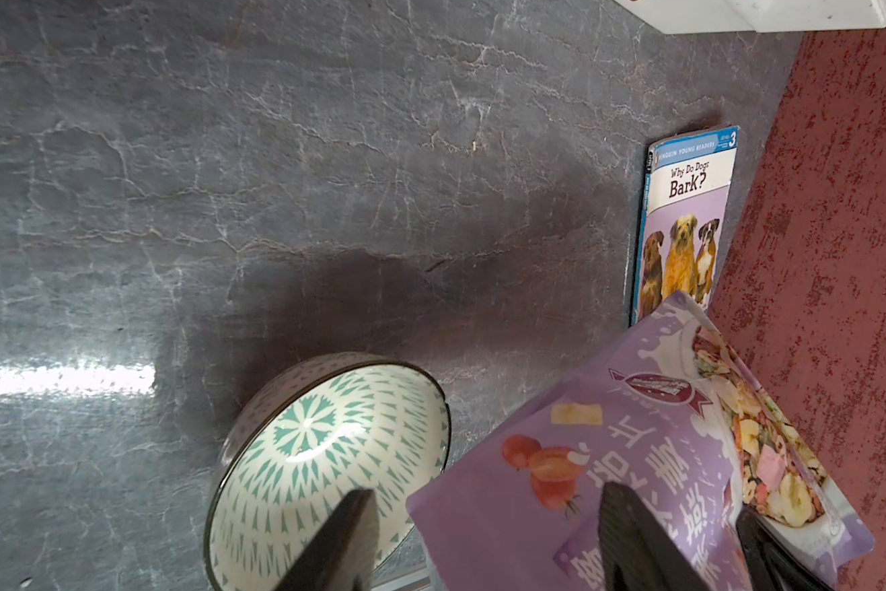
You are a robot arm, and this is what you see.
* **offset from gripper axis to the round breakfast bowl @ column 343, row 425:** left by 3.3 inches, down by 4.4 inches
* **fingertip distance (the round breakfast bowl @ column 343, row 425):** 7.4 inches
